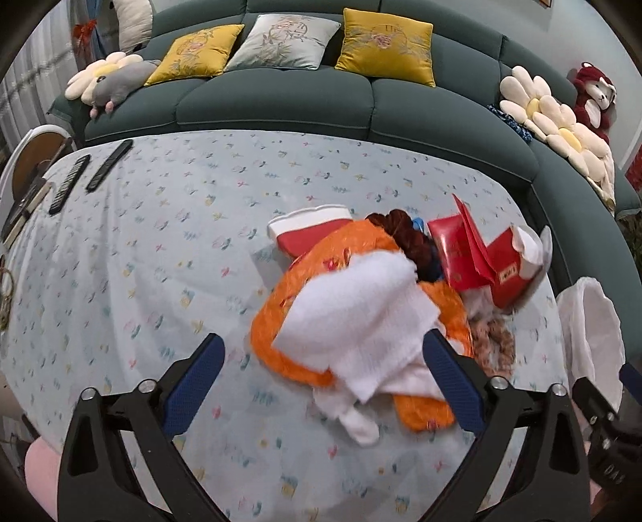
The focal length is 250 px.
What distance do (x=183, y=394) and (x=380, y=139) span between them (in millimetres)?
793

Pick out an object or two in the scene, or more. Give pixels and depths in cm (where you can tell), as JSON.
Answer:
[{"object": "orange plastic bag", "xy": [277, 321]}, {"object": "white cloth", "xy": [361, 325], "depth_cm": 15.4}, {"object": "red packet", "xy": [458, 257], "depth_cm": 21.4}, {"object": "floral tablecloth", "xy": [140, 281], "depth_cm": 21.4}]

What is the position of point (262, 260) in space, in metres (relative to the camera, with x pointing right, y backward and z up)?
(-0.060, -0.242, 0.000)

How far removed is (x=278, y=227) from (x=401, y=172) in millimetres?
222

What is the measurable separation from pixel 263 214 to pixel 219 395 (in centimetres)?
19.7

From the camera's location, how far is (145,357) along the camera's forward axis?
0.566 feet

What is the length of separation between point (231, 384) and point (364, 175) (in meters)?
0.30

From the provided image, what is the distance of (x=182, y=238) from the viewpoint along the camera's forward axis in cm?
24.9

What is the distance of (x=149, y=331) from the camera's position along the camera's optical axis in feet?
0.61

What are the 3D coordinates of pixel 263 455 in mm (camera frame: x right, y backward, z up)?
(-46, -143, -151)

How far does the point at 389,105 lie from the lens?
654 millimetres

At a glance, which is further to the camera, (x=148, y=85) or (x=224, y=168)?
(x=148, y=85)

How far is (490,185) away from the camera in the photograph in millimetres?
362

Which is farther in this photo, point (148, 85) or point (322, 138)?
point (148, 85)

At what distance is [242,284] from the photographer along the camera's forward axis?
0.23m

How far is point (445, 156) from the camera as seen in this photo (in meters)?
0.69

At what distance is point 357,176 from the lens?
329mm

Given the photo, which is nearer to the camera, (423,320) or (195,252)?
(423,320)
